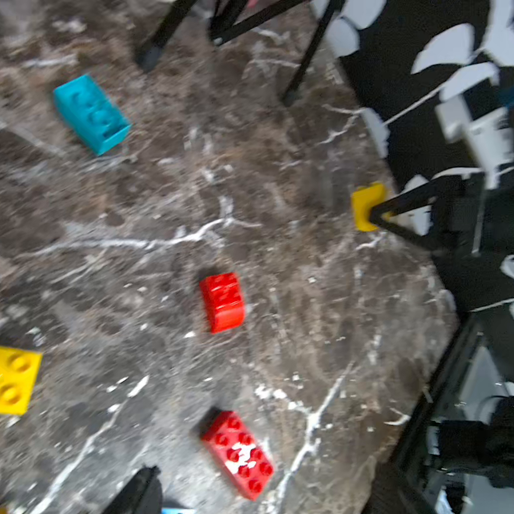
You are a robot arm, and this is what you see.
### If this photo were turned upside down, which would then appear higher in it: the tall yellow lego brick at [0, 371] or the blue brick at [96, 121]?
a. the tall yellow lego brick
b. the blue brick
a

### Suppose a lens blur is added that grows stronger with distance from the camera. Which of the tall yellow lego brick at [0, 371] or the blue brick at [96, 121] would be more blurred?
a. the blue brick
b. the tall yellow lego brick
a

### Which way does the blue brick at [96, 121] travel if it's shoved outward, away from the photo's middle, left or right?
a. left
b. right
a

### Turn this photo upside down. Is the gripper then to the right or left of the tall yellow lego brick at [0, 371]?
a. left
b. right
a

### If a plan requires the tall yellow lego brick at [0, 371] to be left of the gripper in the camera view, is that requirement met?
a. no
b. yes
b

